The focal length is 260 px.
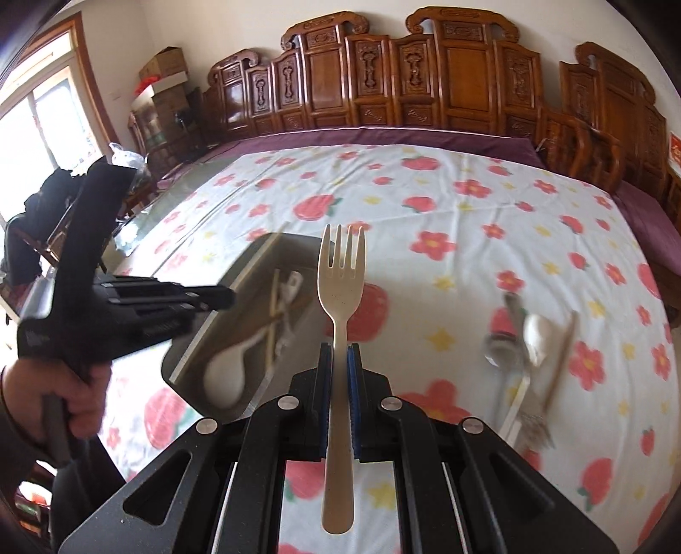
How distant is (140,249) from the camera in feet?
1.626

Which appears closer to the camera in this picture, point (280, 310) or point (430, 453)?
point (430, 453)

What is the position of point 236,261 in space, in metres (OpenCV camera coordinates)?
(-0.116, -0.030, 0.282)

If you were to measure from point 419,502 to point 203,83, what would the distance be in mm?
2263

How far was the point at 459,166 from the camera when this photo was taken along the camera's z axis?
1.483 ft

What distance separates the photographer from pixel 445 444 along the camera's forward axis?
65mm

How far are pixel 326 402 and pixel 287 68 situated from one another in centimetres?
162.1

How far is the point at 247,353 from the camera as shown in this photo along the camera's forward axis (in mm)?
250

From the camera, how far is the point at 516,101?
0.704m

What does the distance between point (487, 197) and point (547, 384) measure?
31.4cm

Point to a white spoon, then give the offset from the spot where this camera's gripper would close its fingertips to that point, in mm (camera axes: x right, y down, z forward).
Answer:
(225, 375), offset (-111, 49, 99)

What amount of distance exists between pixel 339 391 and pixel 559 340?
9.61 inches

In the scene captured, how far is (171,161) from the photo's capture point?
137.0 centimetres

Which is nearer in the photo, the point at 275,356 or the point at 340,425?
the point at 340,425

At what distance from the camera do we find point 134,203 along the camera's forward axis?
1305 mm

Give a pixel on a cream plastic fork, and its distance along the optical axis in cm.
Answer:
(341, 281), 15.5 cm

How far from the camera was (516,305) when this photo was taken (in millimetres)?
236

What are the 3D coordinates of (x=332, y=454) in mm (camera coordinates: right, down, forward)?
(-2, 61, 83)

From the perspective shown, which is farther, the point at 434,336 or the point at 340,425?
the point at 434,336
